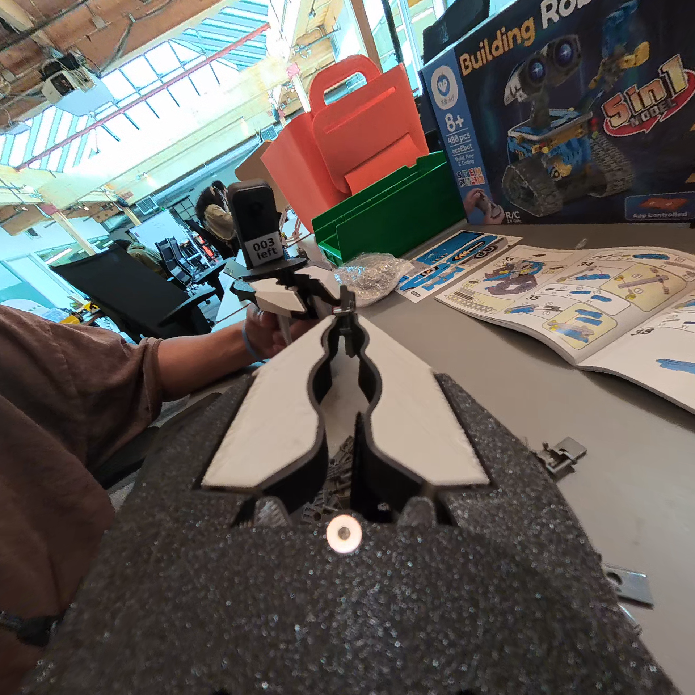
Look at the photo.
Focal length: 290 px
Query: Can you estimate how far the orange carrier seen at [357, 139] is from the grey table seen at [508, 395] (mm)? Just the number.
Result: 622
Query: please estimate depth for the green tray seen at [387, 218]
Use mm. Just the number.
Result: 481
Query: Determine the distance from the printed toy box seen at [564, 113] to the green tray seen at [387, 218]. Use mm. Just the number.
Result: 244
